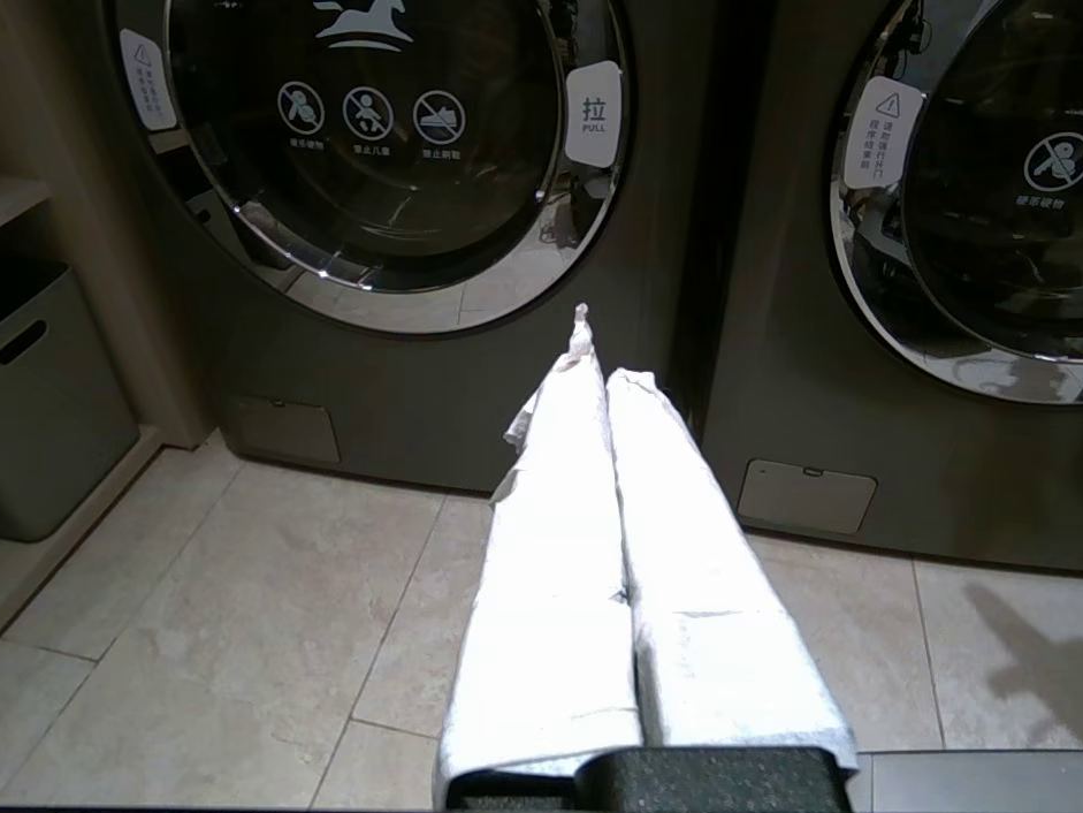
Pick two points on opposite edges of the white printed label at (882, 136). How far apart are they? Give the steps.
True size ≈ 5.6 cm
Edges: (849, 127), (908, 144)
Apparent size = √((908 - 849)² + (144 - 127)²) = 61 px
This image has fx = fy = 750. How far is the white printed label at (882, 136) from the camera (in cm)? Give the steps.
Depth = focal length × true size / apparent size = 750 × 5.6 / 61 = 68.9 cm
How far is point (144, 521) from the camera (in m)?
1.108
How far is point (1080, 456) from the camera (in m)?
0.874
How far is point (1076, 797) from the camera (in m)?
0.546
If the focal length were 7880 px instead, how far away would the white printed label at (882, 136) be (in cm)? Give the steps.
Depth = focal length × true size / apparent size = 7880 × 5.6 / 61 = 723.4 cm
